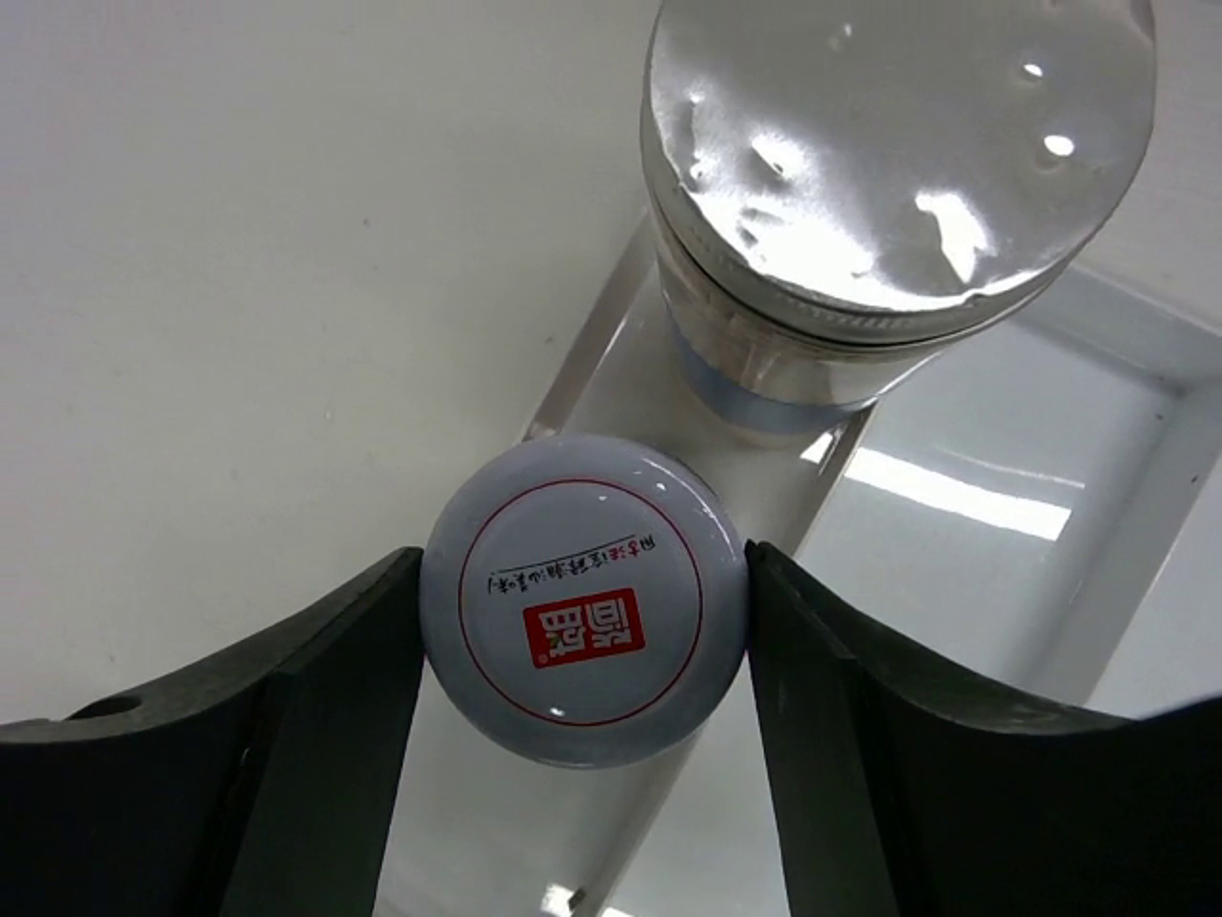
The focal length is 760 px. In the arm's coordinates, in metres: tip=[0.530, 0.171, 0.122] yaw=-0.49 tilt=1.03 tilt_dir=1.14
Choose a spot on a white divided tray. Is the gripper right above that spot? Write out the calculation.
White divided tray: at (1020, 514)
Where the gripper would land: (588, 561)
Offset right in the picture ~ 0.116 m
Offset up in the picture ~ 0.012 m
Picture right, in the arm's axes = (cos(yaw), sin(yaw)) = (cos(-0.49), sin(-0.49)) = (0.882, -0.471)
Picture up, in the arm's axes = (-sin(yaw), cos(yaw)) = (0.471, 0.882)
Move = offset right * picture right + offset up * picture up = 0.116 * (0.882, -0.471) + 0.012 * (0.471, 0.882) = (0.108, -0.044) m
Goal = tip + move = (0.530, 0.171) + (0.108, -0.044) = (0.638, 0.127) m
Length of the move = sqrt(0.108**2 + (-0.044)**2) = 0.117 m
Lined up (within 0.02 m)? 0.117 >= 0.02, so no
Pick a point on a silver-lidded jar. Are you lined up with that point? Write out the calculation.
Silver-lidded jar: at (875, 172)
Where the gripper would land: (588, 561)
Offset right in the picture ~ 0.043 m
Offset up in the picture ~ 0.041 m
Picture right, in the arm's axes = (cos(yaw), sin(yaw)) = (cos(-0.49), sin(-0.49)) = (0.882, -0.471)
Picture up, in the arm's axes = (-sin(yaw), cos(yaw)) = (0.471, 0.882)
Move = offset right * picture right + offset up * picture up = 0.043 * (0.882, -0.471) + 0.041 * (0.471, 0.882) = (0.057, 0.016) m
Goal = tip + move = (0.530, 0.171) + (0.057, 0.016) = (0.587, 0.187) m
Length of the move = sqrt(0.057**2 + 0.016**2) = 0.059 m
Lined up (within 0.02 m)? 0.059 >= 0.02, so no
